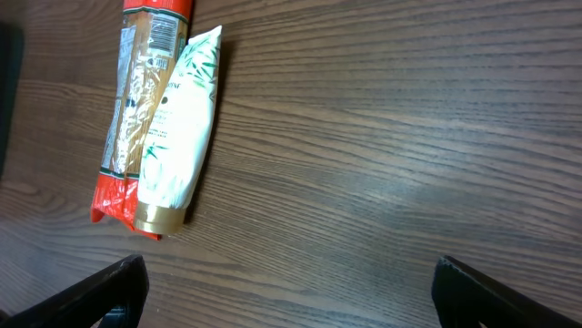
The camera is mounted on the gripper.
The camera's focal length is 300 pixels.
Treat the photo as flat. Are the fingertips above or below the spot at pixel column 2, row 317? Above
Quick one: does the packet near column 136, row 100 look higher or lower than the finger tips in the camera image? Higher
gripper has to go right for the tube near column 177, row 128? No
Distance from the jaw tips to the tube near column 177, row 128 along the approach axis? ~20.6 cm
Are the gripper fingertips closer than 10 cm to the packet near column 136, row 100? No
